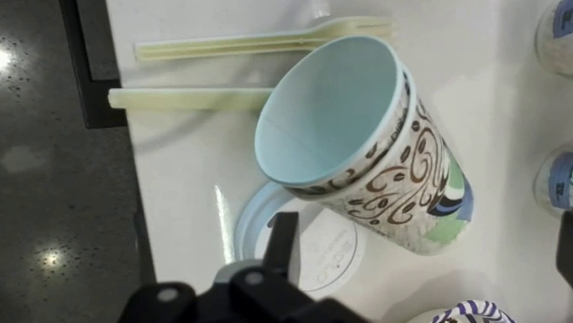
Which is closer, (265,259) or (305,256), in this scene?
(265,259)

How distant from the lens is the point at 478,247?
1.266 ft

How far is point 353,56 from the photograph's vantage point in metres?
0.23

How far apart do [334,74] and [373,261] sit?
0.17m

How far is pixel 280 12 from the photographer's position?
0.28 meters

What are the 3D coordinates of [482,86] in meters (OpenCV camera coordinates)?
(0.141, -0.054, 0.337)

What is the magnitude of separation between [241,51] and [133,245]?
1.02 meters

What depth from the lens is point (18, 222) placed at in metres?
1.12

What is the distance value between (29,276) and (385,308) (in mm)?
1028

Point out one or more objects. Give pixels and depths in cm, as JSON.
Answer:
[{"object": "lid", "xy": [325, 248], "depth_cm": 30.7}]

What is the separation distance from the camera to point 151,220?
28.8 cm

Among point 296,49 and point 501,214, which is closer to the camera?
point 296,49

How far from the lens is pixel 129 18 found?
25.4cm

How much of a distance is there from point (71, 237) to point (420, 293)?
97.6cm

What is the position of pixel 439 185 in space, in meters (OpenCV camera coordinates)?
(0.077, 0.012, 0.236)

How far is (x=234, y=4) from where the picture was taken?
0.876 feet

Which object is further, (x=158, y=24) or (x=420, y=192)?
(x=158, y=24)

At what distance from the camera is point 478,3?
1.033 ft
